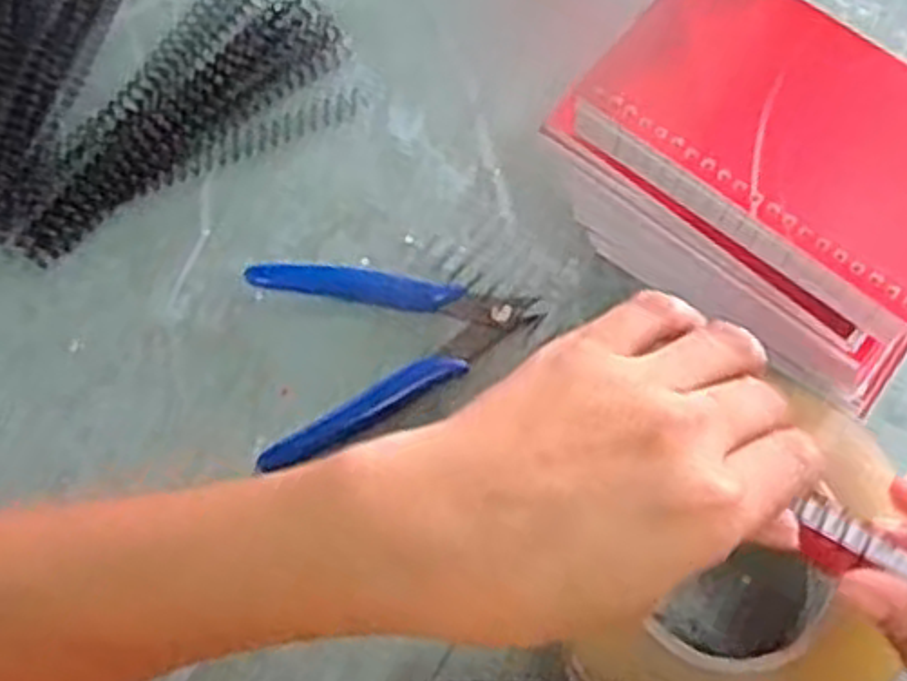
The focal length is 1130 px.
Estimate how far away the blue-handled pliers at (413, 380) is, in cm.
47.7
